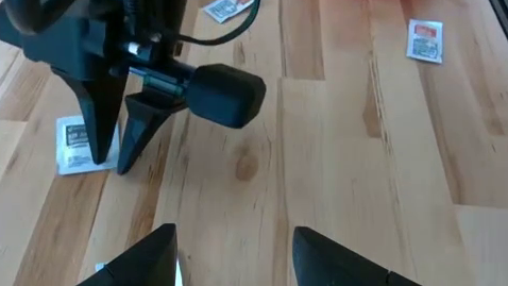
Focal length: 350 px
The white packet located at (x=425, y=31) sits 354 millimeters from the camera.
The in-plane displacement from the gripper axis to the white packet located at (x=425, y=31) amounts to 213 millimeters to the right and 84 millimeters up.
